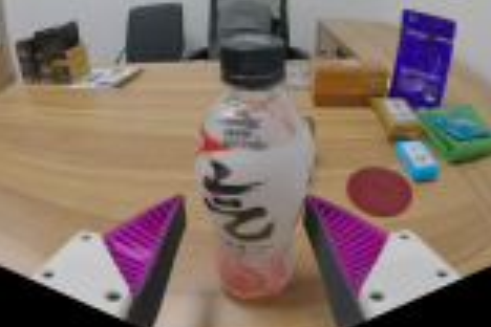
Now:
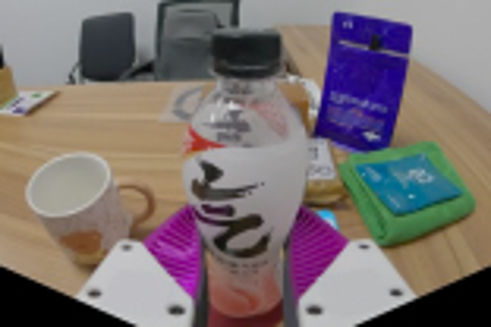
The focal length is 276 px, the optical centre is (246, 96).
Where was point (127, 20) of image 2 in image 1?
[177, 10]
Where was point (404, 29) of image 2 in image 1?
[451, 24]
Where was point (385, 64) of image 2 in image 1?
[438, 48]
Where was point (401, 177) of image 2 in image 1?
[454, 122]
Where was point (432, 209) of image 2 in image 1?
[476, 140]
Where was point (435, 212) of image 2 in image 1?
[479, 142]
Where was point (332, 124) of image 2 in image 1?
[401, 89]
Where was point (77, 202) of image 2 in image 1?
hidden
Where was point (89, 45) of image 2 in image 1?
[137, 33]
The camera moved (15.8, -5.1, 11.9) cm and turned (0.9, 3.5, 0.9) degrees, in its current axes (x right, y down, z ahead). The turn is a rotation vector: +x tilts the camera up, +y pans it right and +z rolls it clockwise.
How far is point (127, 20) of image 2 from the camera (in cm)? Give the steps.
In image 1: (177, 10)
Lens distortion: too large to triangulate
Depth ≈ 140.0 cm
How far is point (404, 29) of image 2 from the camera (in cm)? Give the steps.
In image 1: (451, 24)
Lens distortion: too large to triangulate
Depth ≈ 31.0 cm
